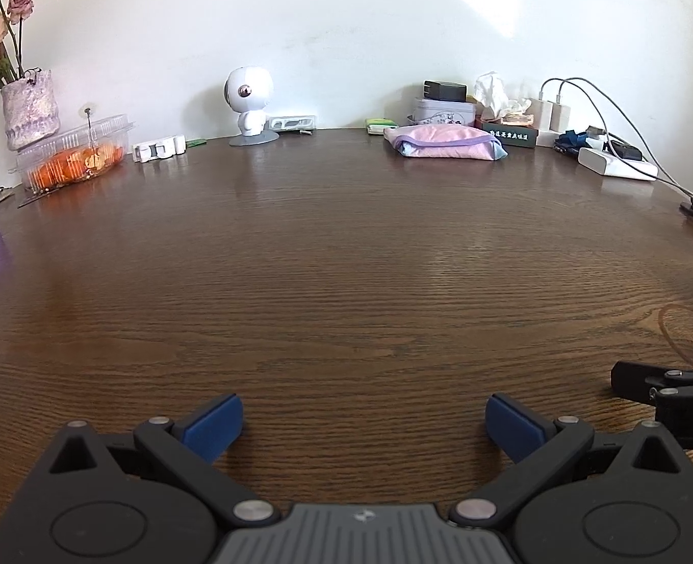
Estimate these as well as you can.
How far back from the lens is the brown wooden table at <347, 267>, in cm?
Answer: 25.3 centimetres
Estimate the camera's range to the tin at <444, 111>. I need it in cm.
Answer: 58.1 centimetres
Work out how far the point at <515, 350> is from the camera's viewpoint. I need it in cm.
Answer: 18.2 centimetres
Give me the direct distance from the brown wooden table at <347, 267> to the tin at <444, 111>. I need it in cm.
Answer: 45.9 centimetres
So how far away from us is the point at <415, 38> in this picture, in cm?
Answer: 57.7 centimetres
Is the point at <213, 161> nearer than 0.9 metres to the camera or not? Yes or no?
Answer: yes
